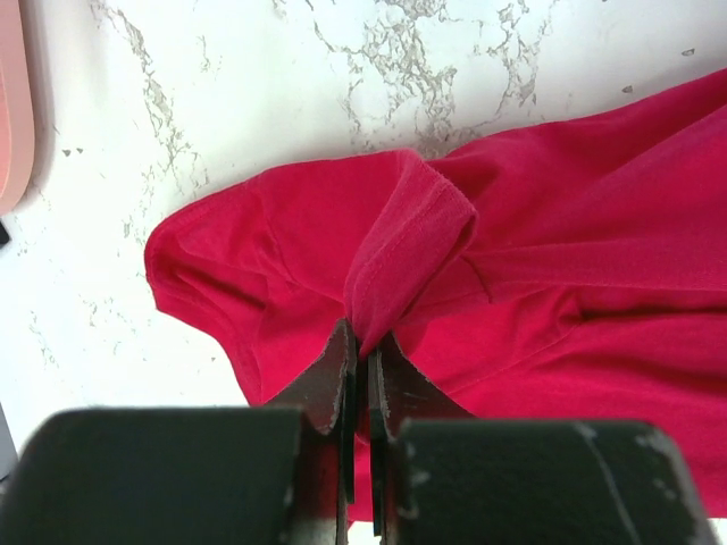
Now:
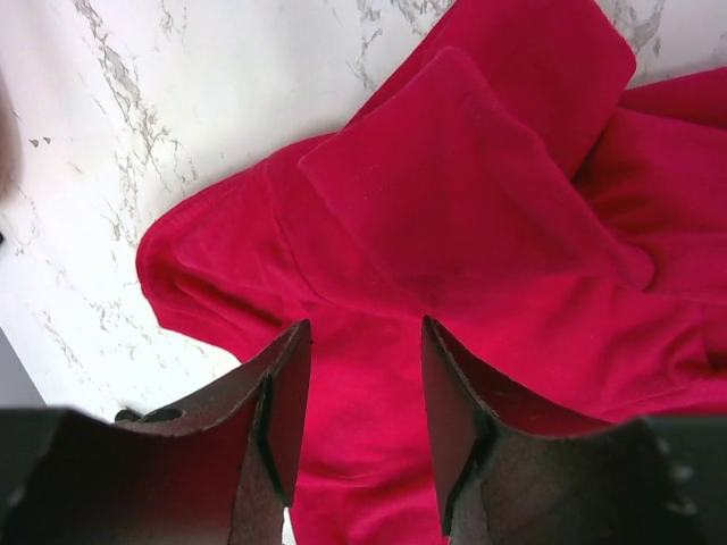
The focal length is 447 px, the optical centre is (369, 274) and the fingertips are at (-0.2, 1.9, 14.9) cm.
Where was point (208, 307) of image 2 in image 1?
[202, 292]
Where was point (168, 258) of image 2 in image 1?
[172, 250]
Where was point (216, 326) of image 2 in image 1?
[205, 312]
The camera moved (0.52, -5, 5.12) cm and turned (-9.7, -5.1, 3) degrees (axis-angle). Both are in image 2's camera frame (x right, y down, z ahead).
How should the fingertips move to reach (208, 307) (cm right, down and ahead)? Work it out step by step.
Same point in image 1: (202, 292)
Lens distortion: small
With the camera's turn undone = (202, 292) rotated by (9.7, 5.1, -3) degrees = (244, 224)
Shift in y = 224 - 307 = -83 px
Pixels from centre = 224 - 274 = -50 px
Depth = (focal length * move down - pixels from centre * move ahead) / shift = (447 * (-5) - (-50) * 5.12) / (-83) = (-2235 - (-256)) / (-83) = -1979 / (-83) = 23.8 cm
Right of the camera = (x - centre x) * depth / focal length = (208 - 369) * 23.8 / 447 = -8.6 cm
Down from the camera = (y - centre y) * depth / focal length = (307 - 274) * 23.8 / 447 = 1.8 cm
Offset = (right, down, depth) - fingertips = (-8.6, 1.8, 23.8) - (-0.2, 1.9, 14.9) = (-8.4, -0.1, 8.9) cm
Would closing now pinch that exact spot? no
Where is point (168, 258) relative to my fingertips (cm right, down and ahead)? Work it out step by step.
Same point in image 1: (172, 250)
Lens distortion: small
With the camera's turn undone = (172, 250) rotated by (9.7, 5.1, -3) degrees = (211, 184)
Shift in y = 184 - 258 = -74 px
Pixels from centre = 184 - 274 = -90 px
Depth = (focal length * move down - pixels from centre * move ahead) / shift = (447 * (-5) - (-90) * 5.12) / (-74) = (-2235 - (-460.8)) / (-74) = -1774.2 / (-74) = 24.0 cm
Right of the camera = (x - centre x) * depth / focal length = (168 - 369) * 24.0 / 447 = -10.8 cm
Down from the camera = (y - centre y) * depth / focal length = (258 - 274) * 24.0 / 447 = -0.9 cm
Offset = (right, down, depth) - fingertips = (-10.8, -0.9, 24.0) - (-0.2, 1.9, 14.9) = (-10.6, -2.8, 9.1) cm
Would closing now pinch that exact spot? no
